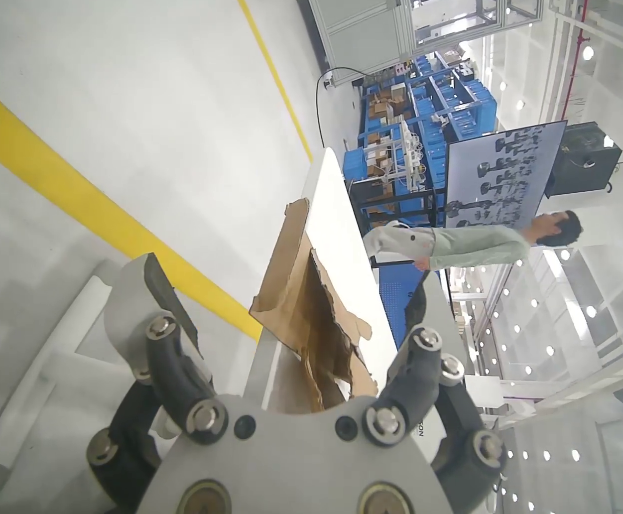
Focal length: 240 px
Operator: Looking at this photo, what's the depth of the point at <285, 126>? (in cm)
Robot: The point at <285, 126> sits about 162.2 centimeters away.
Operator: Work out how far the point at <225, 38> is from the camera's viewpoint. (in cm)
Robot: The depth is 109.5 centimeters.
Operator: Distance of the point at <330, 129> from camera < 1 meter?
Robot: No.
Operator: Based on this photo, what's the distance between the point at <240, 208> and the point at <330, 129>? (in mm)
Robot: Around 2117 millimeters, point to point.
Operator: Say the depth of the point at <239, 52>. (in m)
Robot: That's 1.186 meters.
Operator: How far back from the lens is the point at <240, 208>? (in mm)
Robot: I'd say 1101 millimeters.
